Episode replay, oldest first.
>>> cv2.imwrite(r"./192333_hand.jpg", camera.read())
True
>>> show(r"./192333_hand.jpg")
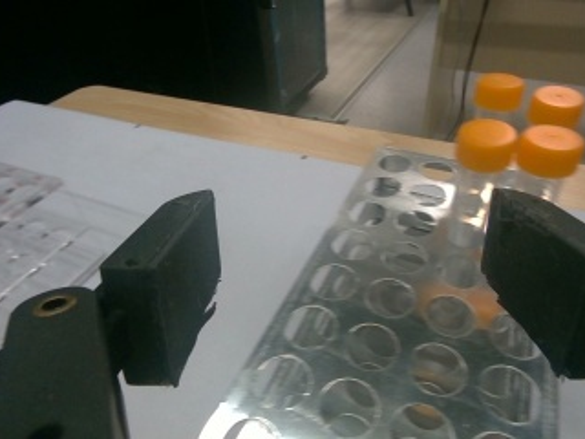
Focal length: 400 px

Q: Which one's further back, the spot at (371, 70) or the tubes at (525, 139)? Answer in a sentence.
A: The spot at (371, 70) is the more distant one.
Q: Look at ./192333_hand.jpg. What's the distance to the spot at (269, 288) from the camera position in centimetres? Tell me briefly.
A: 26.0 centimeters or so.
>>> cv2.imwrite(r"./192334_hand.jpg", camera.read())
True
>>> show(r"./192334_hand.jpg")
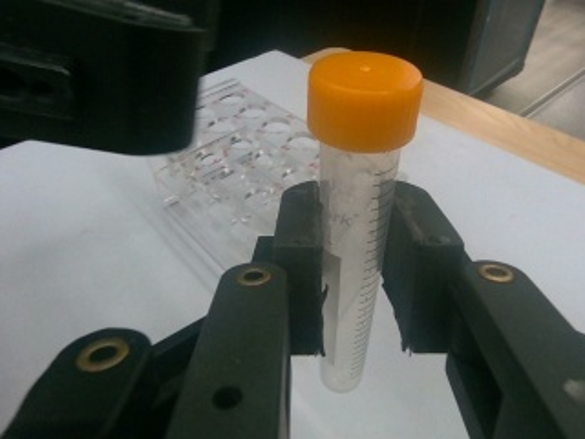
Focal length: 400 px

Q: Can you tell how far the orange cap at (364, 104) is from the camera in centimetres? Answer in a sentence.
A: I'd say 5.9 centimeters.
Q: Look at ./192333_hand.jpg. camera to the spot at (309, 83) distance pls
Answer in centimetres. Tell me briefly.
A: About 191.2 centimeters.
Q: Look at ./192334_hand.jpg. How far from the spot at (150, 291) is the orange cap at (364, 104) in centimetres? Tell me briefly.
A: roughly 22.2 centimeters
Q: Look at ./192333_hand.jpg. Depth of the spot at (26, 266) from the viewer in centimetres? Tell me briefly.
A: Maybe 27.7 centimeters.
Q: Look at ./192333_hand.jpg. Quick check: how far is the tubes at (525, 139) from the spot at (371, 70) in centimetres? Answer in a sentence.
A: I'd say 231.9 centimeters.
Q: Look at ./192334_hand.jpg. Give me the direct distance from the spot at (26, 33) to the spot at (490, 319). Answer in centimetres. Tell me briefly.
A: About 8.4 centimeters apart.
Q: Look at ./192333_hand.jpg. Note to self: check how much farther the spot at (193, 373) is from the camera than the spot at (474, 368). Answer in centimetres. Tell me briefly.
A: 9.1 centimeters more distance.
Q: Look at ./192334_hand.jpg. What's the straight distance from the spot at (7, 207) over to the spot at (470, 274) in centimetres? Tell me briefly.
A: Best guess: 34.6 centimeters.
